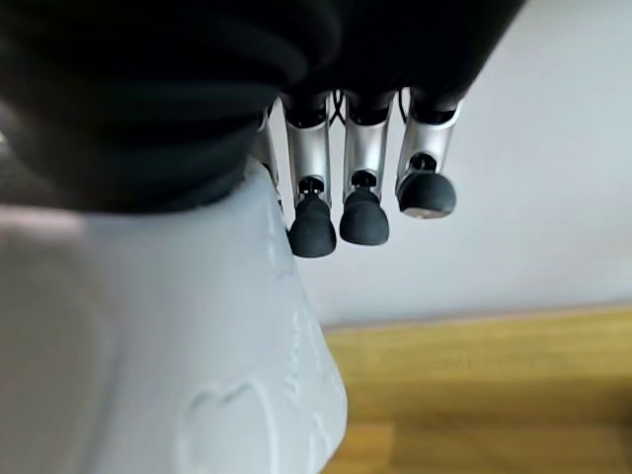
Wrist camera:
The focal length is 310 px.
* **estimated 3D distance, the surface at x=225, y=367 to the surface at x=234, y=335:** 0.6 centimeters
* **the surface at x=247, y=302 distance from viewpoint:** 6.1 centimeters
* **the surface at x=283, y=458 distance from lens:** 7.5 centimeters
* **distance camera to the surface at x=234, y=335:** 6.0 centimeters
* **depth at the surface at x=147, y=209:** 5.6 centimeters
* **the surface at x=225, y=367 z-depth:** 6.0 centimeters
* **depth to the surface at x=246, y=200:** 6.3 centimeters
